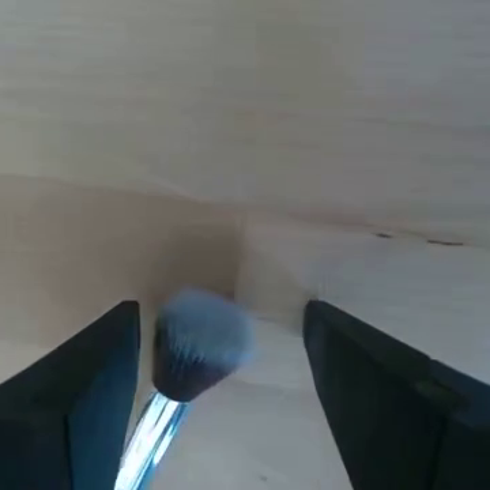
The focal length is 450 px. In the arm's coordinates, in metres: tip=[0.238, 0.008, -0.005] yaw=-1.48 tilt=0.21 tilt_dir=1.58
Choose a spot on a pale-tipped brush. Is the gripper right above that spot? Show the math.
Pale-tipped brush: at (188, 357)
Going straight down, the gripper lands at: (234, 322)
Error right in the picture ≈ -0.011 m
Error up in the picture ≈ -0.007 m
Picture right, in the arm's axes = (cos(yaw), sin(yaw)) = (cos(-1.48), sin(-1.48)) = (0.091, -0.996)
Picture up, in the arm's axes = (-sin(yaw), cos(yaw)) = (0.996, 0.091)
Move = error right × picture right + error up × picture up = -0.011 × (0.091, -0.996) + (-0.007) × (0.996, 0.091) = (-0.008, 0.010) m
Goal = tip + move = (0.238, 0.008) + (-0.008, 0.010) = (0.230, 0.018) m
Length of the move = √((-0.008)² + 0.010²) = 0.013 m
Lined up (within 0.02 m)? 0.013 < 0.02, so yes
